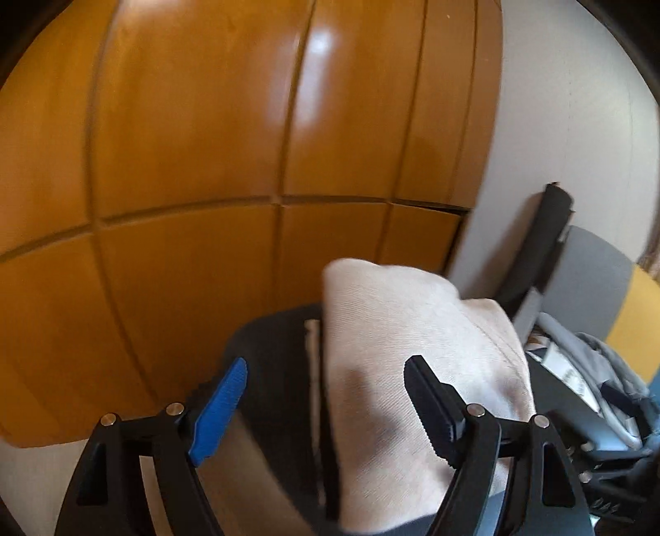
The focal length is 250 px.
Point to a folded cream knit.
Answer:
[385, 344]

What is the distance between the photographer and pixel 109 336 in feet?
1.389

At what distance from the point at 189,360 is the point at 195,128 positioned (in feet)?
1.840

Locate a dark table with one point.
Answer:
[272, 351]

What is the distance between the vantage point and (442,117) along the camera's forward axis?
26.92 inches

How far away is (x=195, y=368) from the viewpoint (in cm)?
62.2

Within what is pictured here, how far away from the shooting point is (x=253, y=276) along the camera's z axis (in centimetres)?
60.3

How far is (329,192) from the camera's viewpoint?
607mm

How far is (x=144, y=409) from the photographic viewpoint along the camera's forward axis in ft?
1.856

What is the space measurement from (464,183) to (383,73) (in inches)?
26.41

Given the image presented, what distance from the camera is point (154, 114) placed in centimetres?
29.3

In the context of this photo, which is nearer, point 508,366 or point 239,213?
point 508,366

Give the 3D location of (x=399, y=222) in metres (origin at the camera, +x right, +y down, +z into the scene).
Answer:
(0.247, -0.212, 0.791)

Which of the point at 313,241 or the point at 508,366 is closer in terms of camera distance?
the point at 508,366

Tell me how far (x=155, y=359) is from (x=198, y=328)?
0.491ft

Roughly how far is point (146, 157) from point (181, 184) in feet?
0.310

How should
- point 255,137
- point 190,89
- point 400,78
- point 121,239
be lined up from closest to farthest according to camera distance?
point 190,89
point 121,239
point 255,137
point 400,78

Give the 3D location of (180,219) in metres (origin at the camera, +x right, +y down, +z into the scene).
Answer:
(-0.284, -0.135, 0.434)

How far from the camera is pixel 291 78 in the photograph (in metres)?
0.396
